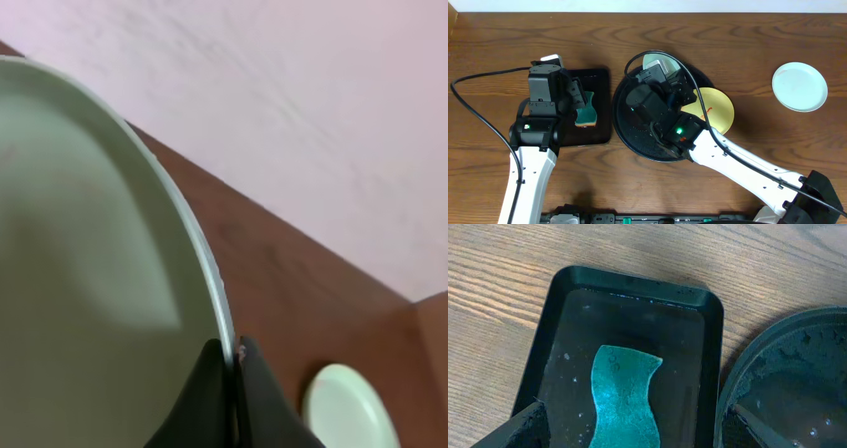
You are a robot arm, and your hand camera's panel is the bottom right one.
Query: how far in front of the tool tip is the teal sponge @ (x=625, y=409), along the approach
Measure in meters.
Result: 0.136
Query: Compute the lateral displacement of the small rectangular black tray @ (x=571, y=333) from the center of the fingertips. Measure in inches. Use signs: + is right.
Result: -2.9
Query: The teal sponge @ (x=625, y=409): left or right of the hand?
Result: left
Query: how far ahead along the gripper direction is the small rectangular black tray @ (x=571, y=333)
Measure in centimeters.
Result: 21.5
